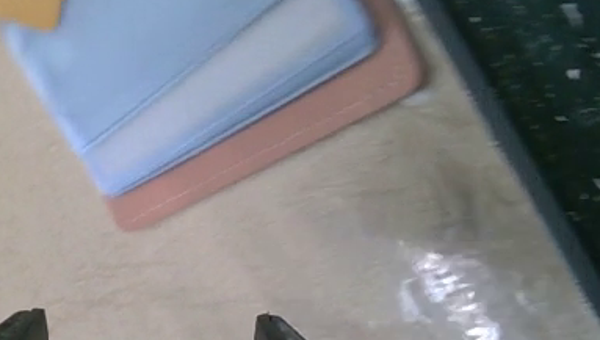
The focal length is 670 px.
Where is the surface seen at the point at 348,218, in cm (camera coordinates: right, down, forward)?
(1.2, 1.2, 17.5)

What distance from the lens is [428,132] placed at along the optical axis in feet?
0.53

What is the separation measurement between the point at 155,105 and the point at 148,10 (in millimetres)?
24

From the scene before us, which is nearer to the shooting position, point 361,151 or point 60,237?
point 361,151

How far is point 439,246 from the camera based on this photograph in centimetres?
16.6

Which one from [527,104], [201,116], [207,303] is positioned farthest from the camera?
[207,303]

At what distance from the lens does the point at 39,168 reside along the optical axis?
0.22 m

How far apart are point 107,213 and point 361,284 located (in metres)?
0.09

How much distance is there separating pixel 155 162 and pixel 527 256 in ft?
0.31

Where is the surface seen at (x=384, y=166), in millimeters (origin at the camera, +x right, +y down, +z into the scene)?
(19, 0, 167)

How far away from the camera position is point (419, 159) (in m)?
0.16

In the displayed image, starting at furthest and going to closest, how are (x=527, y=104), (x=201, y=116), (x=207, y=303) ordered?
1. (x=207, y=303)
2. (x=201, y=116)
3. (x=527, y=104)

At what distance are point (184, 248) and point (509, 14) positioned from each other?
0.358ft

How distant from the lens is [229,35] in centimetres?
16.0

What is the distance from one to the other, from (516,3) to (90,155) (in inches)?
4.58

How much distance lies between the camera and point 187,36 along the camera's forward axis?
0.17 m

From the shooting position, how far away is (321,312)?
0.19 m

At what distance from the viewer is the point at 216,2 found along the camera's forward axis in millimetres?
159

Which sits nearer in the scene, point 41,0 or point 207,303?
point 41,0

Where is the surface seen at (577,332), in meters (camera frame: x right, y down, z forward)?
(0.060, 0.036, 0.159)

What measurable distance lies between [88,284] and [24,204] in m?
0.04

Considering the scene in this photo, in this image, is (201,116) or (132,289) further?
(132,289)

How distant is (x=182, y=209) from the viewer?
197mm
